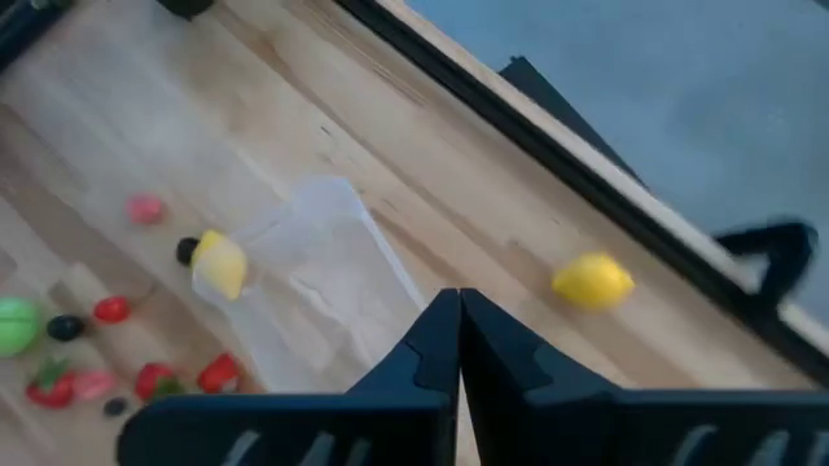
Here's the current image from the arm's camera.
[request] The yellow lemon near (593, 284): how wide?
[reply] 0.053 meters wide.
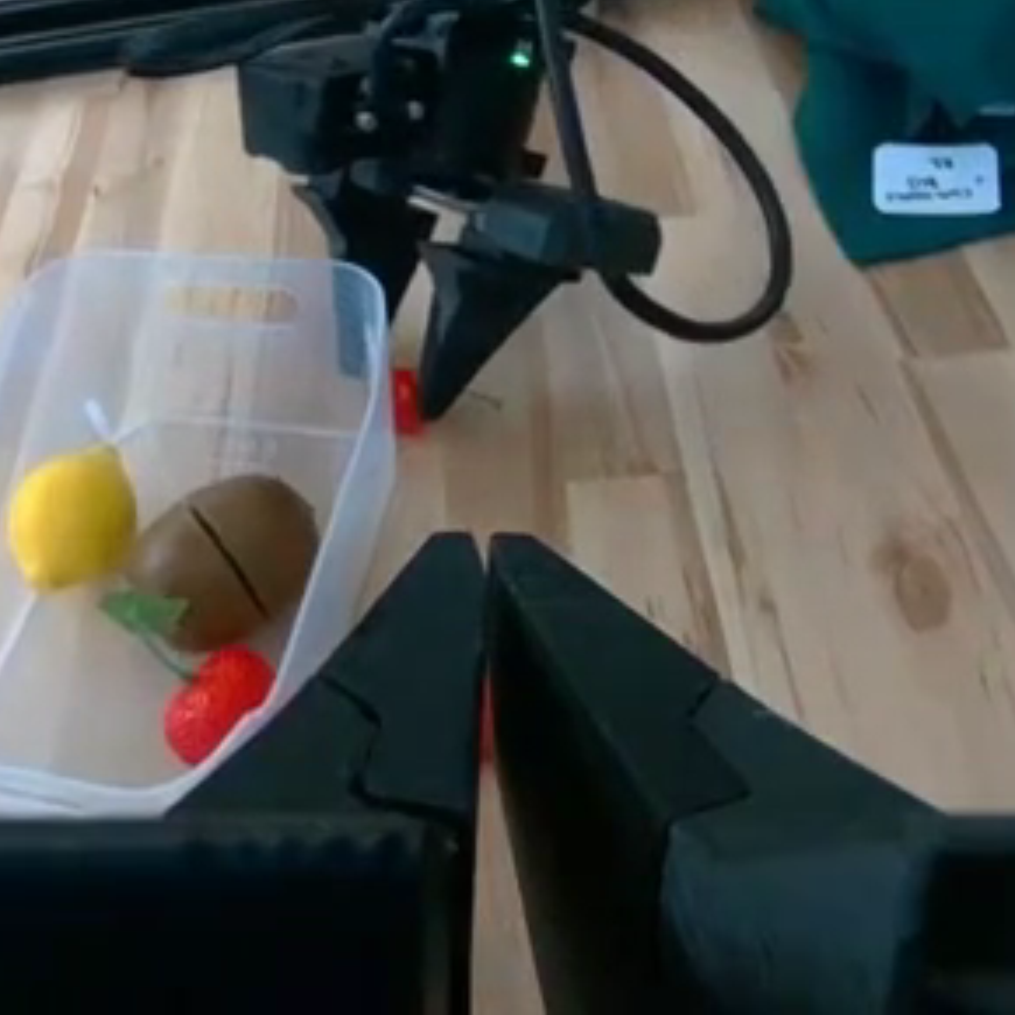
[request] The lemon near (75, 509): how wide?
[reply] 0.048 meters wide.
